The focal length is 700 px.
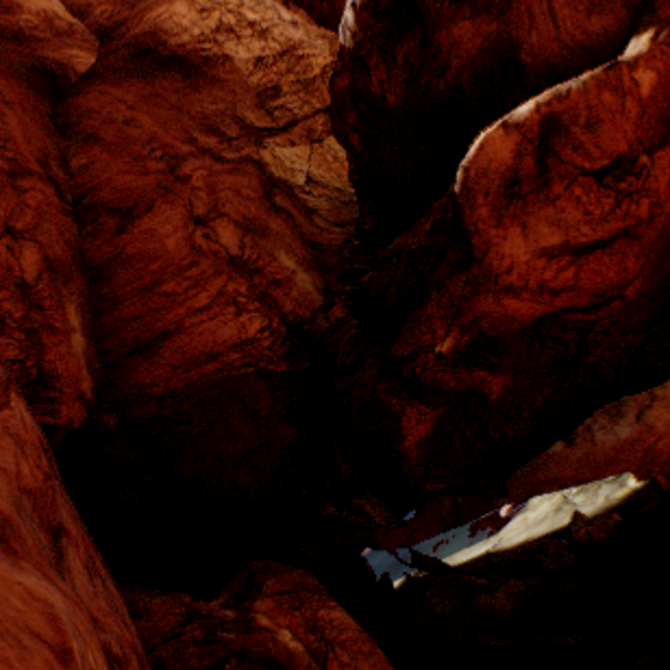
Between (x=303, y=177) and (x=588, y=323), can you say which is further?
(x=303, y=177)

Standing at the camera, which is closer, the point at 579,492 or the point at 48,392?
the point at 48,392

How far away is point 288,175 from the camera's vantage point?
68.0 ft

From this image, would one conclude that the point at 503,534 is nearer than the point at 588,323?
No

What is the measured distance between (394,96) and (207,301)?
6466 mm

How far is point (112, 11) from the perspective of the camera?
20.5 meters

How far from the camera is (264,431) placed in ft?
58.2

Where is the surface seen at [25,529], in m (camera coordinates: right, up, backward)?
(-4.44, -2.79, -9.28)

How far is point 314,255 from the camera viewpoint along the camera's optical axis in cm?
1986

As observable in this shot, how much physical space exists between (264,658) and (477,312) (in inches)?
314

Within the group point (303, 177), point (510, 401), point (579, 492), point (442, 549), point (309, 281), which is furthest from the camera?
point (442, 549)

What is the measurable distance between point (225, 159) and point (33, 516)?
12.0 m

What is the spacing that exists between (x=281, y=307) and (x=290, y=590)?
709cm

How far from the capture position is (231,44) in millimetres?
21612

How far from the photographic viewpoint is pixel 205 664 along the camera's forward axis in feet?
43.3

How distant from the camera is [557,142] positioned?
38.9 feet

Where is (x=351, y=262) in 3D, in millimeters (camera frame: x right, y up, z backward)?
(335, 2040, -20648)

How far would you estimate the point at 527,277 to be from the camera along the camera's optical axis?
485 inches

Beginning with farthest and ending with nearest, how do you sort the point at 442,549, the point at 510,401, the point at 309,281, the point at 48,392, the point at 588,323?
the point at 442,549
the point at 309,281
the point at 48,392
the point at 510,401
the point at 588,323

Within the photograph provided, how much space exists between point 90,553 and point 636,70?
11.9 metres

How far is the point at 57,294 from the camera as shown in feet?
52.9

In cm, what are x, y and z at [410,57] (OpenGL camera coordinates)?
(149, 594, -1585)

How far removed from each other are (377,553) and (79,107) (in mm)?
45609
